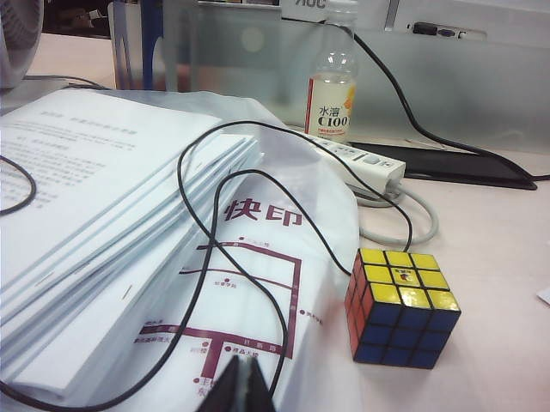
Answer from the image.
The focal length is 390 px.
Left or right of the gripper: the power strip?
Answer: right
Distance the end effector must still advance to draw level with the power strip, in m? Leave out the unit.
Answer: 0.346
